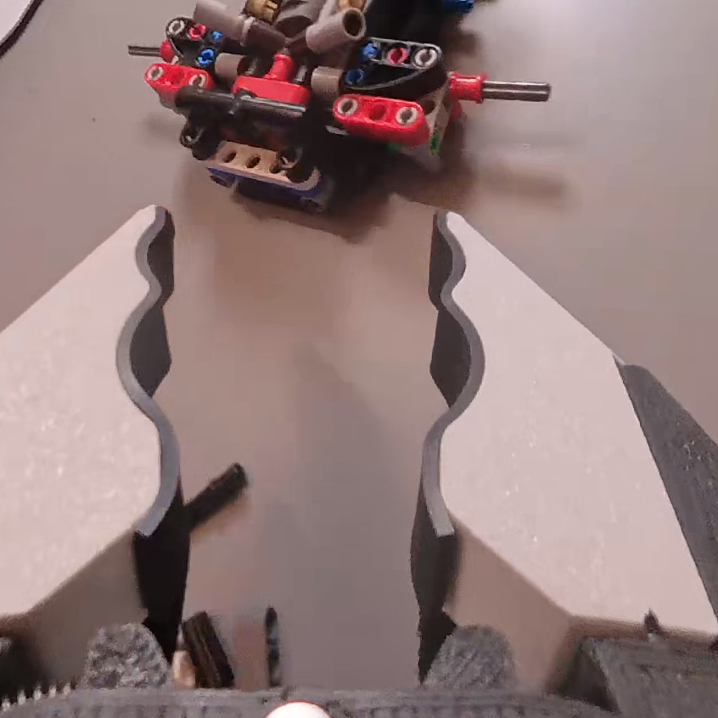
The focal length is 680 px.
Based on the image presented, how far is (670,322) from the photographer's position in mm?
153

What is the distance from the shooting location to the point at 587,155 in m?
0.17

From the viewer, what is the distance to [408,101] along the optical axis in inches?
6.11

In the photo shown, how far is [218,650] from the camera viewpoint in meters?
0.16

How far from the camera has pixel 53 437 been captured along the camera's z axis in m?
0.08

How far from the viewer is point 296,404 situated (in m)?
0.18
